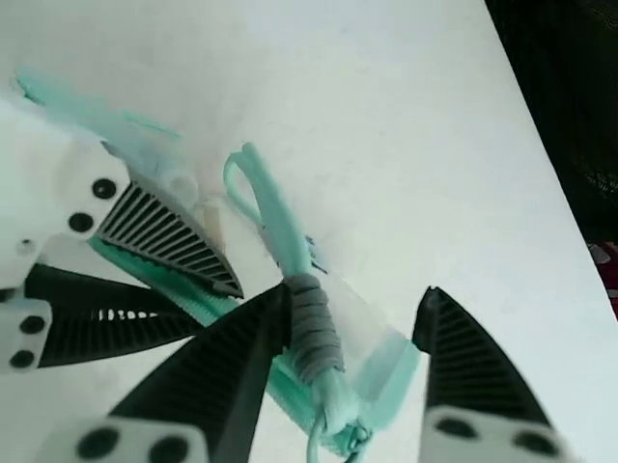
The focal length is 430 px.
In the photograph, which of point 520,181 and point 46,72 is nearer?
point 46,72

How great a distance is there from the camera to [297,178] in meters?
0.34

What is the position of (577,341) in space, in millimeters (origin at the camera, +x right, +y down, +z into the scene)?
(249, 106, 420)

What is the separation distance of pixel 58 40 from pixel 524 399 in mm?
333

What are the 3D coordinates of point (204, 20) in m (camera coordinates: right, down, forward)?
(-0.085, -0.157, 0.325)

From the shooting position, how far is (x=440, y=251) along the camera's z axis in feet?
1.24

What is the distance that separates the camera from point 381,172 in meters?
0.36

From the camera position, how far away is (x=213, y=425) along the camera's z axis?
0.275ft

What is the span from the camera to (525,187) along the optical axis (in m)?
0.42

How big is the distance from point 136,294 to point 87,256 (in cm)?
13.7

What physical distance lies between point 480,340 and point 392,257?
257 millimetres

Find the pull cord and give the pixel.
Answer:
[311,329]

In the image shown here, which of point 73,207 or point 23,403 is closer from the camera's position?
point 73,207

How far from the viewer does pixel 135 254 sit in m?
0.14

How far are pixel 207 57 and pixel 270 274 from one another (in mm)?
167

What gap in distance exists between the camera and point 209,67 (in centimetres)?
32.2

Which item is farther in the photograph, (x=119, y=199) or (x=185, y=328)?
(x=185, y=328)

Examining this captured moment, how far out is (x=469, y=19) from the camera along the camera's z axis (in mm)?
421
